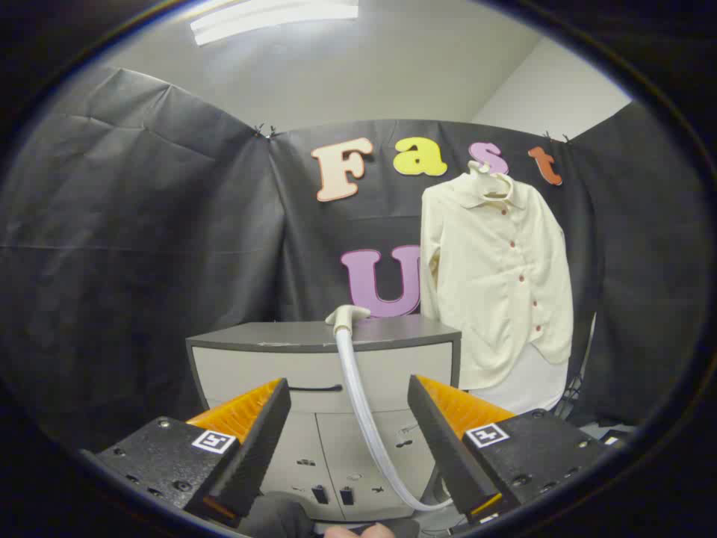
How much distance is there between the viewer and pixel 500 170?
92.3cm

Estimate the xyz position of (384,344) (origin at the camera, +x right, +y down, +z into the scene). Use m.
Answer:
(0.041, 0.136, 0.365)

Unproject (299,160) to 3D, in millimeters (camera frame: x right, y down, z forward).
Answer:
(-252, -548, 953)

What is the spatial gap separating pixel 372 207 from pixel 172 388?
96.9 centimetres

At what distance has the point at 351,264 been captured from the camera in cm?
90.2

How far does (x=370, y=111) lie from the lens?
1.275 m

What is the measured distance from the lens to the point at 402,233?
0.888 m

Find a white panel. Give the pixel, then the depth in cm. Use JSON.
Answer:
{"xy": [530, 381], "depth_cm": 43.5}

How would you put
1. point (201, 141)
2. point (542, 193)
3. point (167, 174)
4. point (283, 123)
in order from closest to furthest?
point (167, 174)
point (201, 141)
point (542, 193)
point (283, 123)

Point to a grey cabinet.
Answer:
(287, 336)

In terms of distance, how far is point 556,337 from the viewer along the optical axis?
461mm

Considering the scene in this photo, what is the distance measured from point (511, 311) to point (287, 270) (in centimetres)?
72.6

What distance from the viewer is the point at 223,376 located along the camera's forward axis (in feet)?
1.245

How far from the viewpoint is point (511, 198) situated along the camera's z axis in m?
0.552

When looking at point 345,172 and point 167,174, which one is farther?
point 345,172

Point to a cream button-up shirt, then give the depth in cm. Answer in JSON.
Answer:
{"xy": [500, 273], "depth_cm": 52.2}

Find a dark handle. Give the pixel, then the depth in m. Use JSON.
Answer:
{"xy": [315, 388], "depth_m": 0.369}

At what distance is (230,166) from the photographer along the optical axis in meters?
0.730

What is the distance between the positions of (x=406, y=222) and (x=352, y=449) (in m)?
0.831

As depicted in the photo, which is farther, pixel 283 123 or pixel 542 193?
pixel 283 123

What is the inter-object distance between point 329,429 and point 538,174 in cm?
145.3
